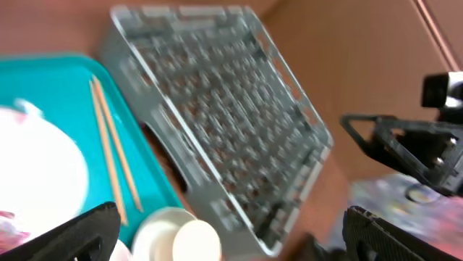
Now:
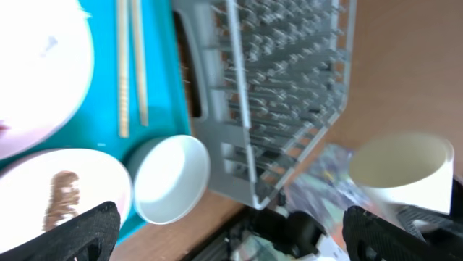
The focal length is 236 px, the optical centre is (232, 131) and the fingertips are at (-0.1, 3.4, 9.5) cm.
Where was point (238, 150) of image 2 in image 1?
[226, 205]
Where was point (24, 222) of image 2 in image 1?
out of view
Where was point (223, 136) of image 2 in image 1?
[209, 198]
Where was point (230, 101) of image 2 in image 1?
[202, 166]
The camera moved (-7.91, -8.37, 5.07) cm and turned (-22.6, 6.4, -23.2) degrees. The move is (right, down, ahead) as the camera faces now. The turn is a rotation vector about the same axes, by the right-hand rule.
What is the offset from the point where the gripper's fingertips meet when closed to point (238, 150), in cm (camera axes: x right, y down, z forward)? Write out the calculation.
In image 1: (226, 205)
Lens distortion: small
Without the rotation = (226, 205) rotated by (22.6, -6.4, 23.2) degrees = (191, 99)
Shift in y = 99 − 150 = -51 px
Pixels from centre = 99 − 131 = -32 px
Depth = (focal length × move down − pixels from centre × move ahead) / shift = (236 × (-8.37) − (-32) × 5.07) / (-51) = (-1975.32 − (-162.24)) / (-51) = -1813.08 / (-51) = 35.6 cm
Right of the camera = (x − centre x) × depth / focal length = (238 − 232) × 35.6 / 236 = 0.9 cm
Down from the camera = (y − centre y) × depth / focal length = (150 − 131) × 35.6 / 236 = 2.9 cm
Offset = (right, down, depth) − fingertips = (0.9, 2.9, 35.6) − (-0.1, 3.4, 9.5) = (1.0, -0.5, 26.1) cm
Between the fingers? no
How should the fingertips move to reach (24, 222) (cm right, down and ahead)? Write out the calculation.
In image 1: out of view, so can't triangulate
Depth ≈ 21.3 cm
Right of the camera ≈ -19.0 cm
Down from the camera ≈ 8.3 cm
Offset = (right, down, depth) − fingertips = (-19.0, 8.3, 21.3) − (-0.1, 3.4, 9.5) = (-18.9, 4.9, 11.8) cm
Between the fingers? no
